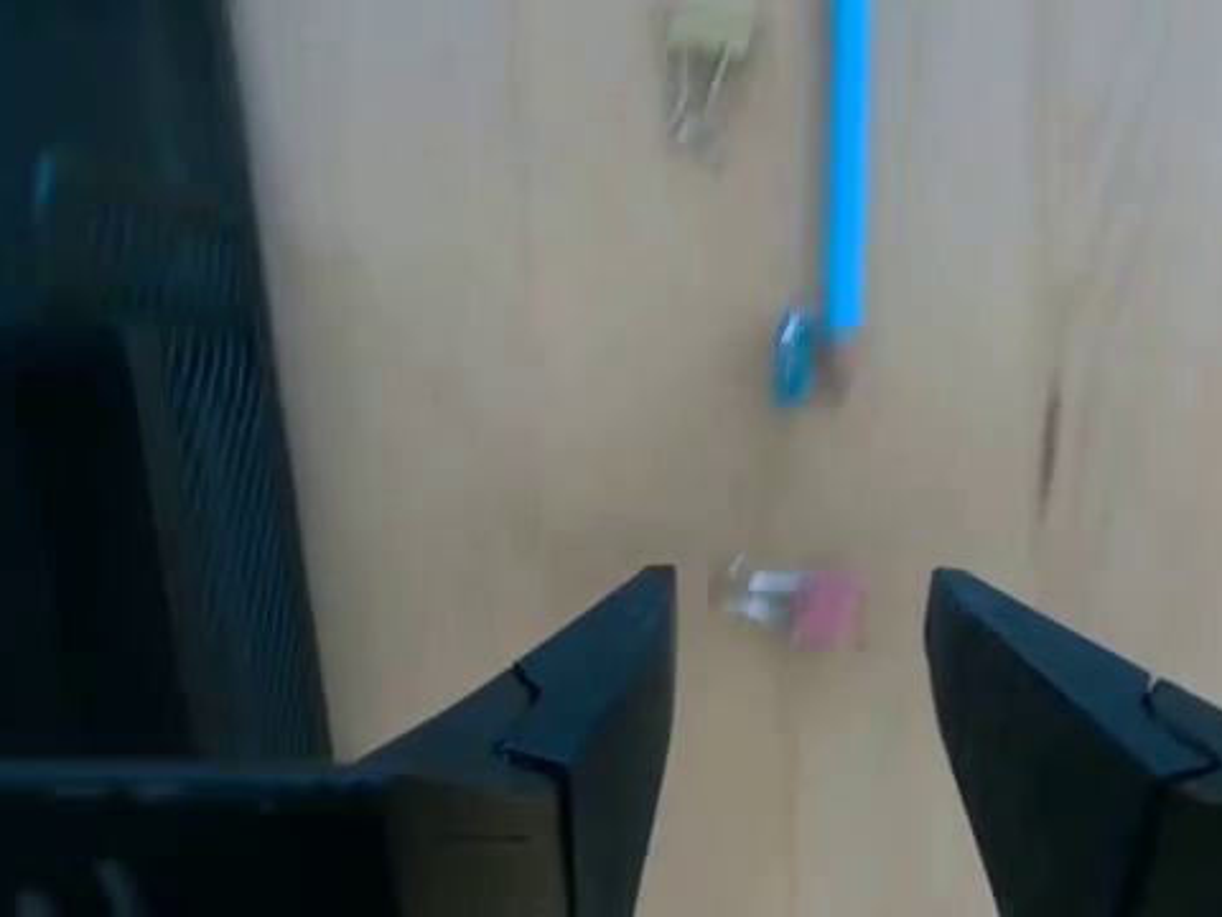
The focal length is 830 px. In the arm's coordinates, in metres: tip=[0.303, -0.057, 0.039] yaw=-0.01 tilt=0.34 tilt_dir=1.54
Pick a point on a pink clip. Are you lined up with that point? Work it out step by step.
Pink clip: pixel (810, 607)
Where the gripper would land: (767, 564)
Error right in the picture: about 0.009 m
Error up in the picture: about -0.008 m
Picture right, in the arm's axes = (cos(yaw), sin(yaw)) = (cos(-0.01), sin(-0.01)) = (1.000, -0.010)
Picture up, in the arm's axes = (-sin(yaw), cos(yaw)) = (0.010, 1.000)
Move = error right * picture right + error up * picture up = 0.009 * (1.000, -0.010) + (-0.008) * (0.010, 1.000) = (0.009, -0.008) m
New position = tip + move = (0.303, -0.057) + (0.009, -0.008) = (0.312, -0.065) m
Length of the move = sqrt(0.009^2 + (-0.008)^2) = 0.012 m
Lined up (within 0.02 m)? 0.012 < 0.02, so yes
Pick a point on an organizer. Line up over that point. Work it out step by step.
Organizer: pixel (126, 459)
Where the gripper would land: (767, 564)
Error right in the picture: about -0.099 m
Error up in the picture: about 0.021 m
Picture right, in the arm's axes = (cos(yaw), sin(yaw)) = (cos(-0.01), sin(-0.01)) = (1.000, -0.010)
Picture up, in the arm's axes = (-sin(yaw), cos(yaw)) = (0.010, 1.000)
Move = error right * picture right + error up * picture up = -0.099 * (1.000, -0.010) + 0.021 * (0.010, 1.000) = (-0.099, 0.022) m
New position = tip + move = (0.303, -0.057) + (-0.099, 0.022) = (0.204, -0.035) m
Length of the move = sqrt((-0.099)^2 + 0.022^2) = 0.101 m
Lined up already (within 0.02 m)? 0.101 >= 0.02, so no
